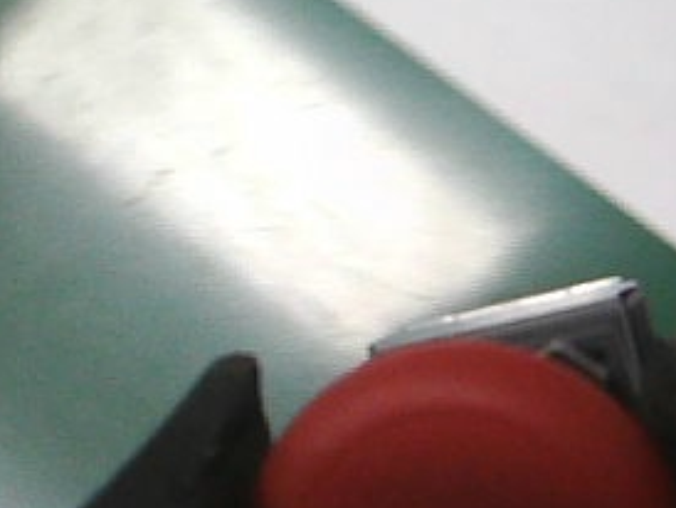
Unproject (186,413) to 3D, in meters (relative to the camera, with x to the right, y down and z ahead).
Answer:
(-0.012, 0.013, 0.102)

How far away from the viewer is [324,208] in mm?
281

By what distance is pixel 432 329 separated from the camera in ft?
0.56

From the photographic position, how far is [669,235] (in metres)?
0.34

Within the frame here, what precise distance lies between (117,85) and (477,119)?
0.279 feet

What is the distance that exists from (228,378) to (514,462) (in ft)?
0.09

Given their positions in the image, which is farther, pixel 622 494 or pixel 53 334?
pixel 53 334

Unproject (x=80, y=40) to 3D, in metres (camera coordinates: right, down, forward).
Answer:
(-0.061, -0.051, 0.291)

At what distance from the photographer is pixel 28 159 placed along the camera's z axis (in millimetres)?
288

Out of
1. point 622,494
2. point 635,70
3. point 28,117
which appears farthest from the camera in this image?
point 635,70

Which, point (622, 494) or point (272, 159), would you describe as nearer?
point (622, 494)

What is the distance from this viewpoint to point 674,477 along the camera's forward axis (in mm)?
95

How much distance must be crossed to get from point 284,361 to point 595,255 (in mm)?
74

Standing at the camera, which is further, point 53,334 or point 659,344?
point 53,334

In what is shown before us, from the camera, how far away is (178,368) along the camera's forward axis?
28.0cm

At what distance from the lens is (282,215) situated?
28.1 centimetres

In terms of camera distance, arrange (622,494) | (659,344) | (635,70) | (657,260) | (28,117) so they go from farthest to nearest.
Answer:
(635,70), (28,117), (657,260), (659,344), (622,494)

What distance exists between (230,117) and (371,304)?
55 millimetres

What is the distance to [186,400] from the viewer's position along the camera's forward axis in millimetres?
105

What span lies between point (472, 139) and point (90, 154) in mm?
89

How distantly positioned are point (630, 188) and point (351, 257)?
10.4 centimetres

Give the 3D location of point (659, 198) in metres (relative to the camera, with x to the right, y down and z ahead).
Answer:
(0.092, -0.015, 0.340)

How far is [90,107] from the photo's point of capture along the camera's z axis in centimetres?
28.9
